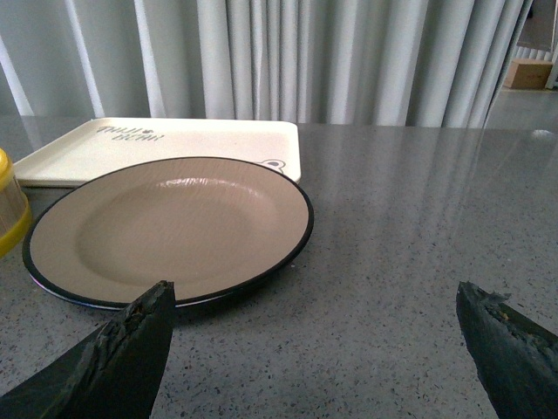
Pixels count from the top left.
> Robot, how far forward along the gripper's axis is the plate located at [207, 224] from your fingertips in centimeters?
Along the gripper's pointing direction, the plate located at [207, 224] lies ahead of the fingertips by 19.5 cm.
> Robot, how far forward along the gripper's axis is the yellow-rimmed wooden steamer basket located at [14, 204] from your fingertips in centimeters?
Along the gripper's pointing direction, the yellow-rimmed wooden steamer basket located at [14, 204] lies ahead of the fingertips by 21.3 cm.
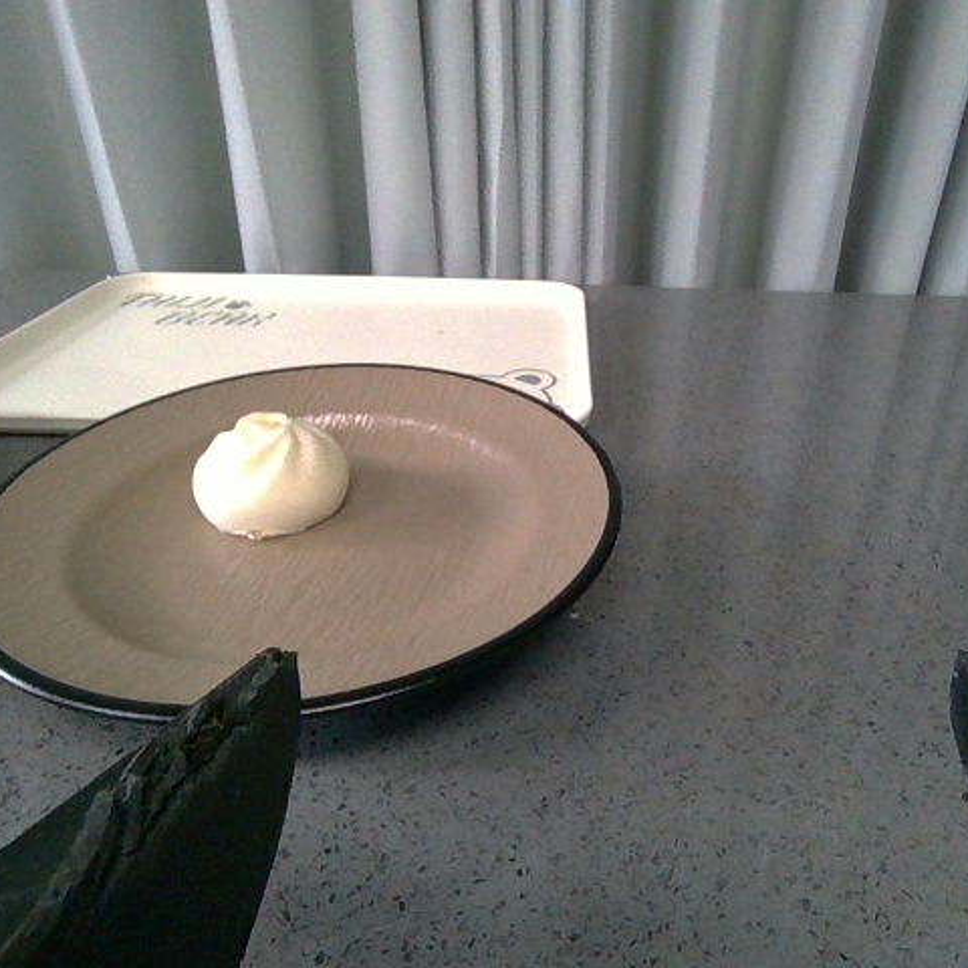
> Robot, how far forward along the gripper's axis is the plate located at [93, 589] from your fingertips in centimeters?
Along the gripper's pointing direction, the plate located at [93, 589] lies ahead of the fingertips by 13.5 cm.
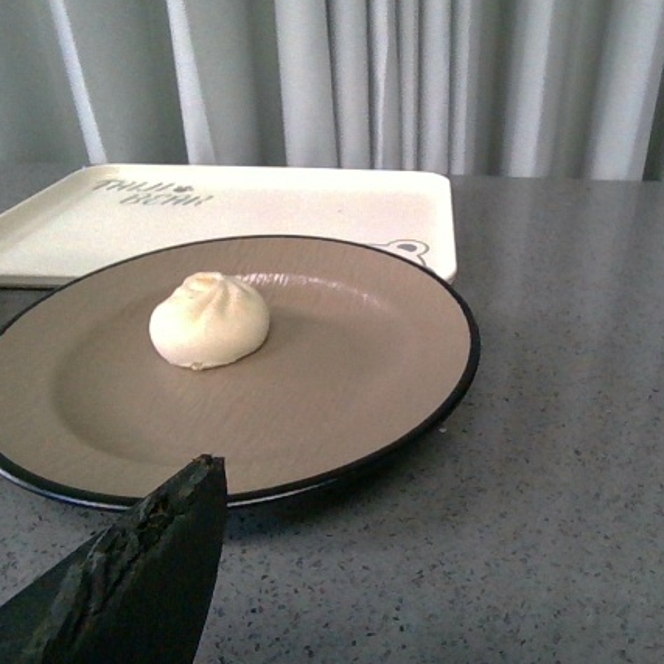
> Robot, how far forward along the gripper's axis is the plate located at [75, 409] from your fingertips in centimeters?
Along the gripper's pointing direction, the plate located at [75, 409] lies ahead of the fingertips by 13.6 cm.
